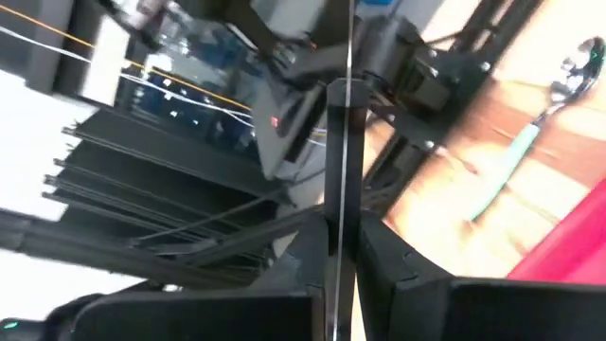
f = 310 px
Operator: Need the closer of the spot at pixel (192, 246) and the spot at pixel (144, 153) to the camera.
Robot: The spot at pixel (192, 246) is closest.
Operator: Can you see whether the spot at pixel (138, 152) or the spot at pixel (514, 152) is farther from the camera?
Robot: The farther one is the spot at pixel (138, 152).
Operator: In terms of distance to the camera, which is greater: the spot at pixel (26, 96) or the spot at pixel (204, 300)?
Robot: The spot at pixel (26, 96), I'd say.
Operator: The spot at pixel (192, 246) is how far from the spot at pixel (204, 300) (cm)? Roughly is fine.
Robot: Roughly 41 cm.
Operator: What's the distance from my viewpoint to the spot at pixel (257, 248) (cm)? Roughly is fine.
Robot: About 41 cm from the camera.
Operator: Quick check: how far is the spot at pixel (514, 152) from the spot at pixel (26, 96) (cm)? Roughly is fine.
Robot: My estimate is 337 cm.
